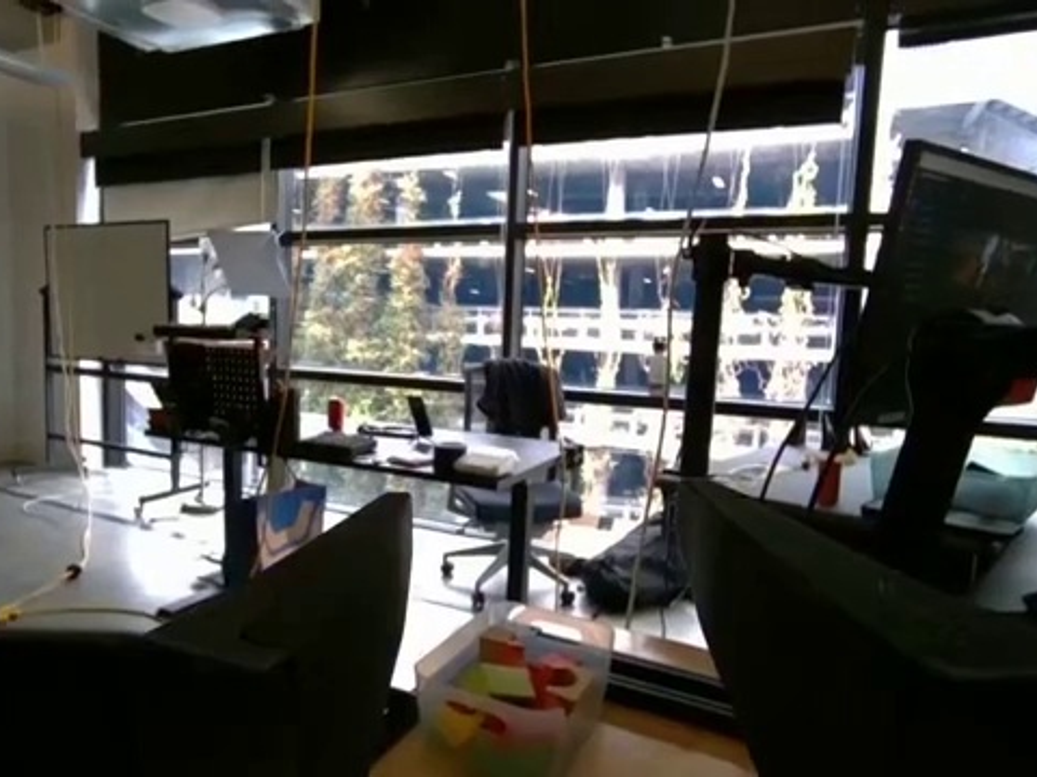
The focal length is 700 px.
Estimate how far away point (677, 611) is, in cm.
283.5
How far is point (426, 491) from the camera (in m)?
3.71
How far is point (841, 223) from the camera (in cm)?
304.9
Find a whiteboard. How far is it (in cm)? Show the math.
Position in the image: (106, 257)
Endpoints: (108, 223), (108, 359)
Size in the image = 359 − 223 = 136 px
True size ≈ 73.1 cm
Depth = focal length × true size / size in the image = 700 × 73.1 / 136 = 376.2 cm
